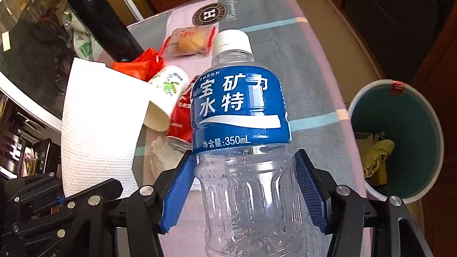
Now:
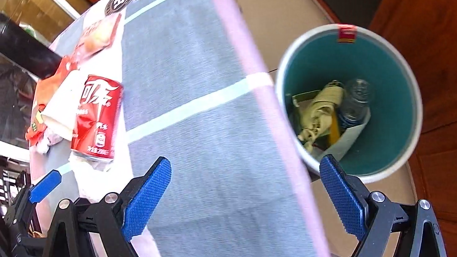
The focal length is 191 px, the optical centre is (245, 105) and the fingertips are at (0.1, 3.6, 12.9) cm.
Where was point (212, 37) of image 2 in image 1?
[310, 74]
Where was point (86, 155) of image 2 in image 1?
[189, 145]
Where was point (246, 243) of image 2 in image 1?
[318, 235]
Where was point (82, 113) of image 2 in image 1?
[185, 106]
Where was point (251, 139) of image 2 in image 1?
[335, 155]
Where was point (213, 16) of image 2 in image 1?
[310, 57]
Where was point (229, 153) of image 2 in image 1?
[319, 163]
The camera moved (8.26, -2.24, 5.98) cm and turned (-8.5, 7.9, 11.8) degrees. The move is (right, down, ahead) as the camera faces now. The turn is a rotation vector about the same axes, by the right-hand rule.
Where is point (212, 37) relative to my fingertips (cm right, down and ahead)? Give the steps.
In image 1: (310, 74)
Lens distortion: too large to triangulate
Depth ≈ 21.3 cm
Right of the camera ≈ -3.8 cm
Down from the camera ≈ -8.0 cm
From the fingertips = (right, down, depth) - fingertips = (-3.8, -8.0, 21.3) - (0.1, 3.6, 12.9) = (-3.9, -11.6, 8.4) cm
Is that point where the fingertips would close? no
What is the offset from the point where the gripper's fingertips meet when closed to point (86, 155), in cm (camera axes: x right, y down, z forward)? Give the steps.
In image 1: (189, 145)
Lens distortion: too large to triangulate
Depth ≈ 14.3 cm
Right of the camera ≈ -16.7 cm
Down from the camera ≈ 5.3 cm
From the fingertips = (right, down, depth) - fingertips = (-16.7, 5.3, 14.3) - (0.1, 3.6, 12.9) = (-16.8, 1.7, 1.4) cm
Is that point where the fingertips would close? no
